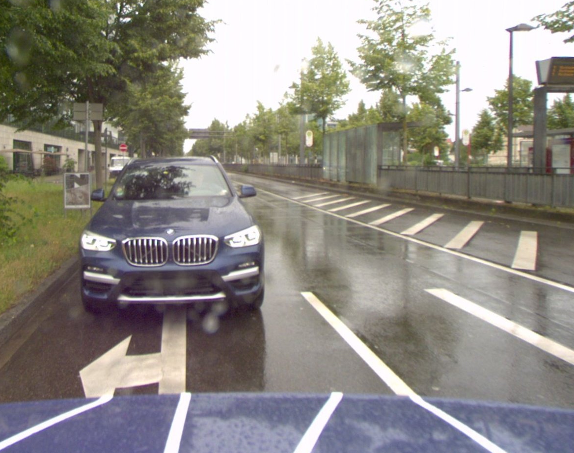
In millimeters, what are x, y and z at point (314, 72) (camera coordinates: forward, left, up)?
(26659, -1407, 9131)

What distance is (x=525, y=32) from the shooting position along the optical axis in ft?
40.2

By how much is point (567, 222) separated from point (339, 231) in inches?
177

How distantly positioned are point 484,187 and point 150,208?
10.0 metres

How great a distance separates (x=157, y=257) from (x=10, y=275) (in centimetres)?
295

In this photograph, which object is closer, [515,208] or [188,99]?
[515,208]

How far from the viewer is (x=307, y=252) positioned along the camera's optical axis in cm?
855

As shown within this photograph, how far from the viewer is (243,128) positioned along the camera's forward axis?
55979 millimetres

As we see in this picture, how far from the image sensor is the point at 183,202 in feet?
20.2

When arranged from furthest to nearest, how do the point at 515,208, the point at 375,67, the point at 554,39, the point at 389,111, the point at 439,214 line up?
the point at 389,111
the point at 375,67
the point at 439,214
the point at 515,208
the point at 554,39

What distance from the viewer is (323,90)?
2524 cm

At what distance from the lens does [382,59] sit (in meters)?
16.8

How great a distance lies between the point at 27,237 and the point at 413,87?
1492cm

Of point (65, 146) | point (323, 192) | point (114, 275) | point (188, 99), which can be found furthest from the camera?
point (65, 146)

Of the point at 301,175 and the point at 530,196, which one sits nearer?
the point at 530,196

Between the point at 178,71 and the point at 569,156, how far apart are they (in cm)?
2498

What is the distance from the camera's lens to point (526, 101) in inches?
1161

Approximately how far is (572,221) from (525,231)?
824mm

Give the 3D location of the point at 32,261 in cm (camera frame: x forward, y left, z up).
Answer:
(615, 384, -56)

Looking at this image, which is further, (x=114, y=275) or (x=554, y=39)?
(x=554, y=39)

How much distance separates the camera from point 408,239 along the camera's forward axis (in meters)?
10.3

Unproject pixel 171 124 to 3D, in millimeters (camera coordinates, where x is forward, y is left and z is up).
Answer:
(34304, 9483, 8147)

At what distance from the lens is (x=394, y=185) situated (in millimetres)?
18450
